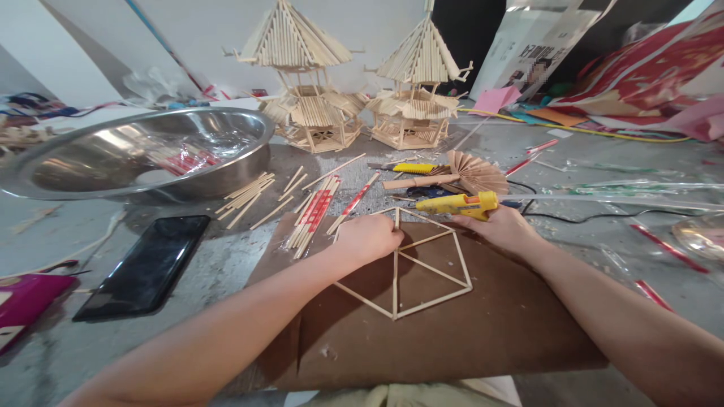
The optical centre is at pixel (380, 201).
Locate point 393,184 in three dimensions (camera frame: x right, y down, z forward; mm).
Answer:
(22, -39, 307)

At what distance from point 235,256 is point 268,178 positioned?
0.200 metres

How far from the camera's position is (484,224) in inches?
9.07

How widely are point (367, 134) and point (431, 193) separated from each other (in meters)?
0.317

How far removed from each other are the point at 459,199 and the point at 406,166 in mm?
187

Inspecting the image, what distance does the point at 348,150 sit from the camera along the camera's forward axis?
0.448 meters

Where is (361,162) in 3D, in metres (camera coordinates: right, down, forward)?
(-0.044, -0.120, 0.414)

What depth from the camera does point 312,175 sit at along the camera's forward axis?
14.81 inches

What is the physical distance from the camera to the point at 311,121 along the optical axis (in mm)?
358

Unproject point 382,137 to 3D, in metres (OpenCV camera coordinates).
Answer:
(0.004, -0.226, 0.472)

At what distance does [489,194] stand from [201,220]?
432mm

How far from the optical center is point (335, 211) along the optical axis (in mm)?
312

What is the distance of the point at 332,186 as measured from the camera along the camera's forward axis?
0.351 m

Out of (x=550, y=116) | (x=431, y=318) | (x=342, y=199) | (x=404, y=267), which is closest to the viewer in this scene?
(x=431, y=318)

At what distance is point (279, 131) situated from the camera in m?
0.428

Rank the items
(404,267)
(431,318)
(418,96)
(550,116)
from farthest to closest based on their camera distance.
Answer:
1. (550,116)
2. (418,96)
3. (404,267)
4. (431,318)

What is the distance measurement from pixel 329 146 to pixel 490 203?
0.393 meters

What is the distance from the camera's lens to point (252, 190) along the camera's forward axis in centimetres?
34.3

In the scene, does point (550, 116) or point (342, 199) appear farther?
point (550, 116)

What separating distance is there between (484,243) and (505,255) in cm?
3.3

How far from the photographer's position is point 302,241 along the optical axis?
26.8 centimetres

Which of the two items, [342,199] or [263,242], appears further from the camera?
[342,199]

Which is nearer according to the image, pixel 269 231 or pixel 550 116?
pixel 269 231
